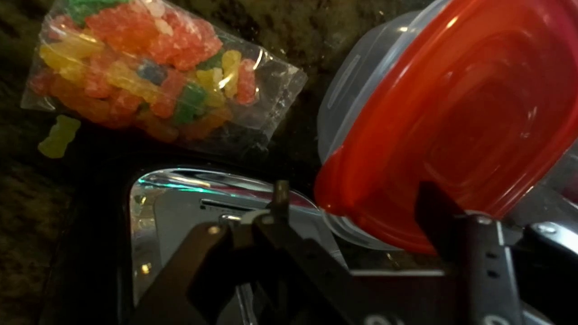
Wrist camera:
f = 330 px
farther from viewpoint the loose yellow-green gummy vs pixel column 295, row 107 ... pixel column 295, row 107
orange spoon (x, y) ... not in frame
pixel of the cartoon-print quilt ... no cartoon-print quilt in view
